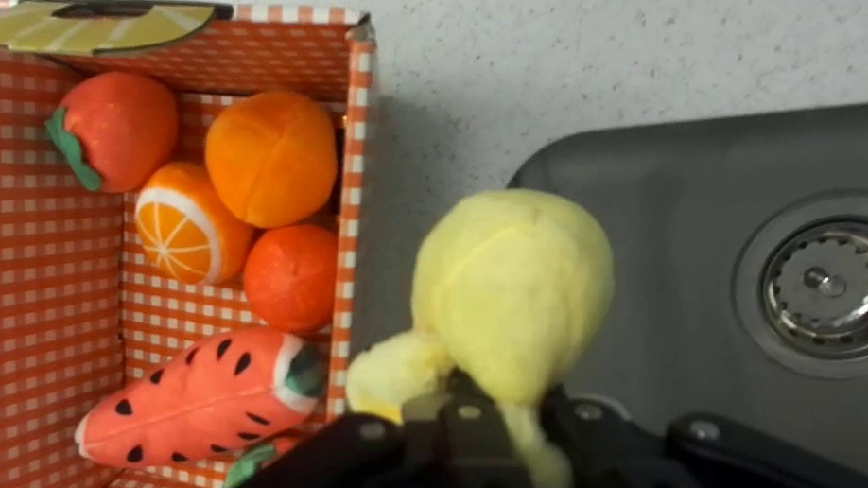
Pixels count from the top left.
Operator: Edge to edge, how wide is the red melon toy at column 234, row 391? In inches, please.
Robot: 2.0 inches
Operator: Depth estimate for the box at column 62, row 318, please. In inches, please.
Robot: 13.2 inches
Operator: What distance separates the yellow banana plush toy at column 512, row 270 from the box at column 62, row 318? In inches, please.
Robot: 10.0 inches
